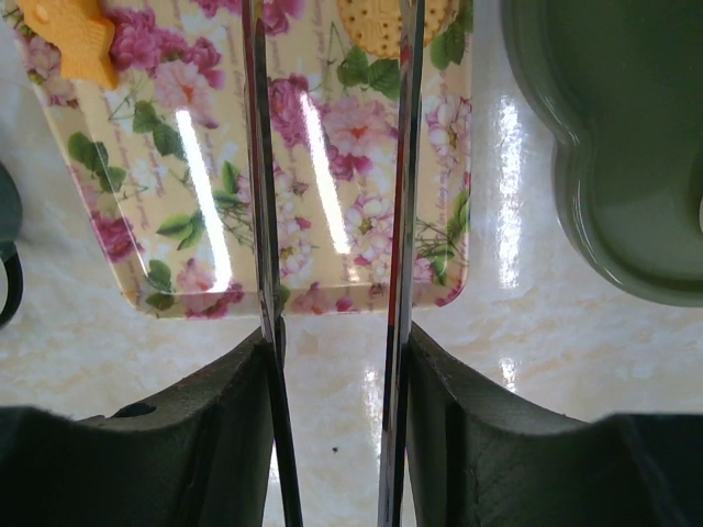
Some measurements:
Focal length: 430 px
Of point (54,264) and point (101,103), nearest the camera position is point (101,103).
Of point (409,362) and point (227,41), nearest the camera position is point (409,362).
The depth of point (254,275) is 0.269 metres.
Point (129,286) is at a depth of 0.270 metres.
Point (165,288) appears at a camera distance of 0.281 metres.
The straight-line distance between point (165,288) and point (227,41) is 0.157 metres.
